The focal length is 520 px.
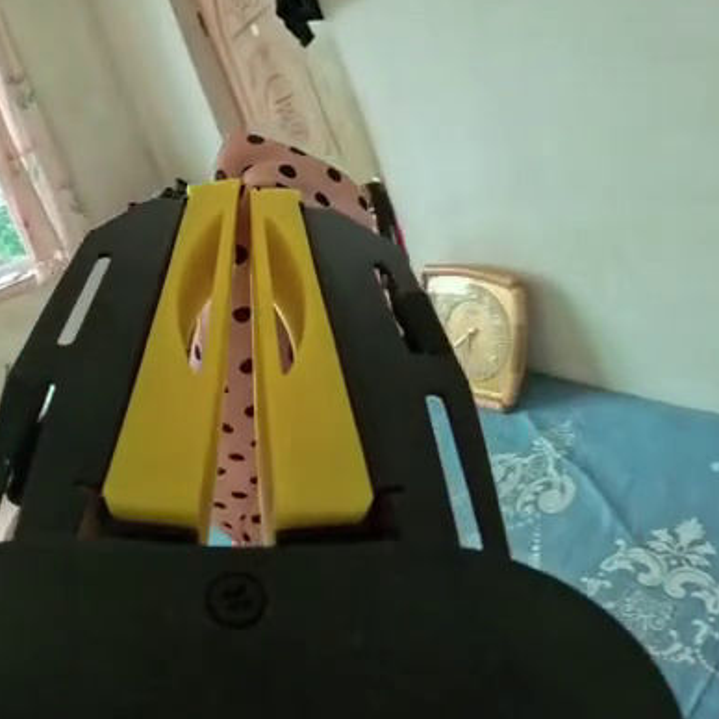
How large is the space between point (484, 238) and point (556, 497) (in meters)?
0.772

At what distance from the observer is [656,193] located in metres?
1.100

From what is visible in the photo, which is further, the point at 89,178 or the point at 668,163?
the point at 89,178

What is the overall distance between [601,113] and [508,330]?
648 millimetres

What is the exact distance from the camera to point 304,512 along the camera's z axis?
0.226ft

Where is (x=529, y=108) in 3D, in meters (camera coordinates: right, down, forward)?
(0.455, -0.599, 1.206)

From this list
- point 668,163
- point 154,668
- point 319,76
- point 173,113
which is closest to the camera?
point 154,668

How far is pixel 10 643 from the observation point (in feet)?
0.145

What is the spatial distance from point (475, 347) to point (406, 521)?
1.583 m

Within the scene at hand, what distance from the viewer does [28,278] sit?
312.7 cm

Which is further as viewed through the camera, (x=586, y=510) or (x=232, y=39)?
(x=232, y=39)

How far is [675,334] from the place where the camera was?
1278 mm

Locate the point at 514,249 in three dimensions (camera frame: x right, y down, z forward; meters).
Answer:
(0.464, -0.304, 1.521)

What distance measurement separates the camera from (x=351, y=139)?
6.039 ft

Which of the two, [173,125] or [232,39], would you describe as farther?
[173,125]

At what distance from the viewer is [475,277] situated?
159.6 centimetres

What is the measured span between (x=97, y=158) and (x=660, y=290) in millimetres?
3503

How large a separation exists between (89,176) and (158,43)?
3.856 ft

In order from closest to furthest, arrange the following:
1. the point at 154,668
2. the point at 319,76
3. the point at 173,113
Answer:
the point at 154,668 < the point at 319,76 < the point at 173,113

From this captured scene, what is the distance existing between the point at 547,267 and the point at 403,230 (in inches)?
22.62

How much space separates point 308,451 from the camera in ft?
0.240

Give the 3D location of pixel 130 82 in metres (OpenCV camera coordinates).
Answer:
(-1.599, -1.922, 3.086)

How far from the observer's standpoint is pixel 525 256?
59.20 inches
